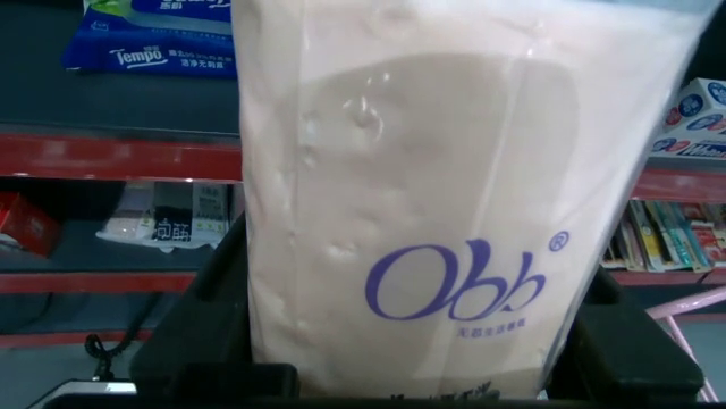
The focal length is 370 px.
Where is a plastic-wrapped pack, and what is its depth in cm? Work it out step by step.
Location: (170, 216)
Endpoints: (112, 215), (228, 218)
Size in pixels = √((228 - 112)² + (218 - 215)²) = 116 px
True size ≈ 20.1 cm
Distance = focal length · true size / size in pixels = 370 · 20.1 / 116 = 64.1 cm
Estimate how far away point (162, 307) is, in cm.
96.8
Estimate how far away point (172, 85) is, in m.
0.332
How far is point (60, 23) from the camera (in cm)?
33.9
